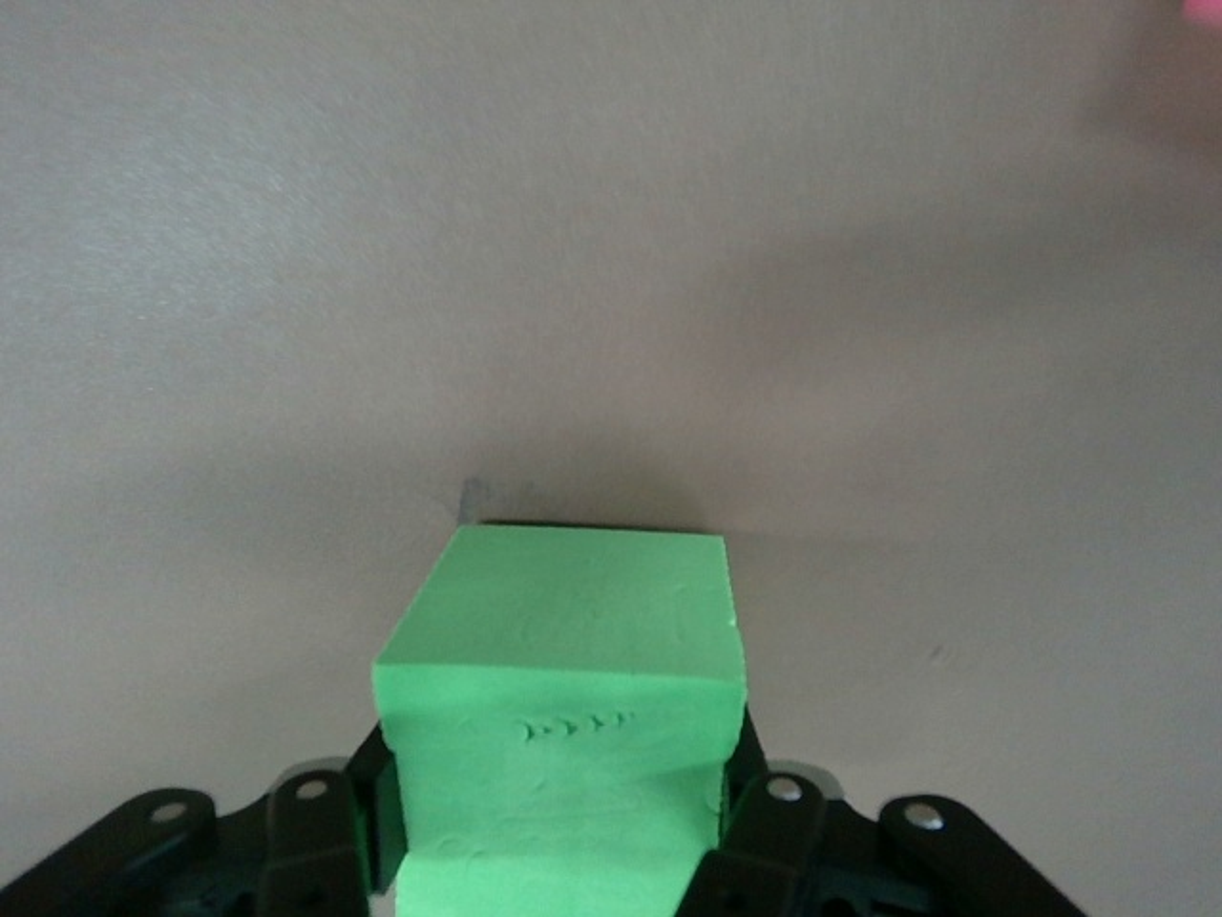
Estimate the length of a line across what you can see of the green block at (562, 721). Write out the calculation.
Actual span ≈ 5.9 cm
Endpoints: (382, 721), (739, 721)
Span in the image = 739 - 382 = 357 px
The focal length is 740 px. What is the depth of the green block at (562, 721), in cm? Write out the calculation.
Distance from the camera = focal length · actual span / span in the image = 740 · 5.9 / 357 = 12.2 cm
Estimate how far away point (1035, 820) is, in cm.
19.3
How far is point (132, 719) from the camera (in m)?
0.204
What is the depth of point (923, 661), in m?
0.181
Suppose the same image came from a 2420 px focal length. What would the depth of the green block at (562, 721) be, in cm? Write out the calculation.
Distance from the camera = focal length · actual span / span in the image = 2420 · 5.9 / 357 = 40.0 cm
